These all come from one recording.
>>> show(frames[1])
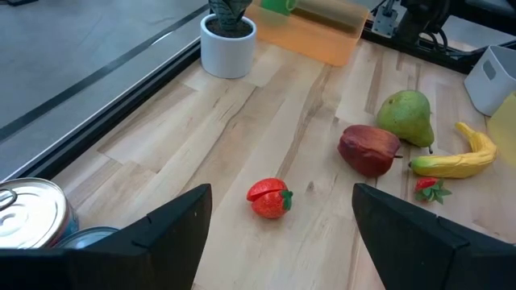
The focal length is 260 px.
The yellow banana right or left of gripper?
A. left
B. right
B
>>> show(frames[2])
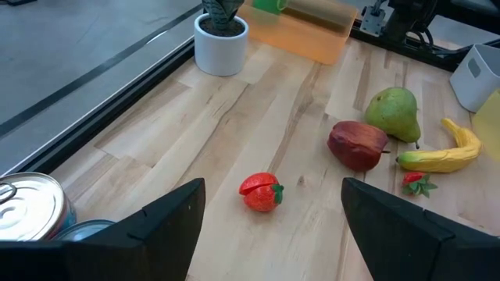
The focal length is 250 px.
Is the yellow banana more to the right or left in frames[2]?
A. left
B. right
B
